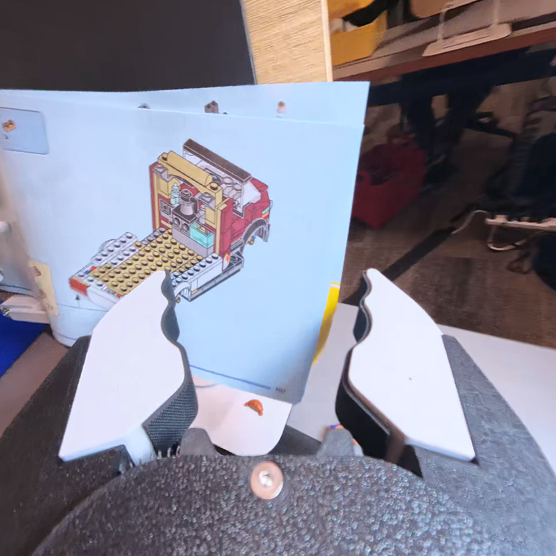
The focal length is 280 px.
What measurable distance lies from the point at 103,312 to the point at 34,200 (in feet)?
0.22

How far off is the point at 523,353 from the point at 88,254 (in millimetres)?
336

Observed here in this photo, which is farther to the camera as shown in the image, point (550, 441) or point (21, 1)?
point (550, 441)

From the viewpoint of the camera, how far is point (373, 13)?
4.184 feet

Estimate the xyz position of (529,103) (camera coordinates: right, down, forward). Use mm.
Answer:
(822, -565, 960)

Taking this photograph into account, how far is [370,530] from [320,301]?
3.66 inches

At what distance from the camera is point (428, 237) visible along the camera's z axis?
4.650 ft

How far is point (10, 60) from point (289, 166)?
0.14m

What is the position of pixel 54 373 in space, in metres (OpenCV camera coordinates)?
(-0.060, 0.026, 0.071)

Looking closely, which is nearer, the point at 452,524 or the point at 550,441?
the point at 452,524

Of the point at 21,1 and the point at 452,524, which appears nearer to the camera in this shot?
the point at 452,524

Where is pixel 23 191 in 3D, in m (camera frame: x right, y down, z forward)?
(-0.130, -0.044, 0.137)

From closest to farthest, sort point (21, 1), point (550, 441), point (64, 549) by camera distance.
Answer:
1. point (64, 549)
2. point (21, 1)
3. point (550, 441)

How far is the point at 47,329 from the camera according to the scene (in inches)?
18.19

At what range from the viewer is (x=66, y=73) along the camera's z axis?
116mm

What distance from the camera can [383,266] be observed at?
1.36 m

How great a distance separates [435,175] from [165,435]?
2.02m

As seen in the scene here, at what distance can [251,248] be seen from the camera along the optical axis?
0.12 m

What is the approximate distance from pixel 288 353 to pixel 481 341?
0.22 m

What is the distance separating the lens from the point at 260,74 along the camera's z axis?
3.87 inches

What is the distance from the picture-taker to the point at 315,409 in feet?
0.83

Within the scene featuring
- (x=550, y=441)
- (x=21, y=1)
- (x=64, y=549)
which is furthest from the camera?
(x=550, y=441)

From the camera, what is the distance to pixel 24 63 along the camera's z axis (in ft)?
0.40
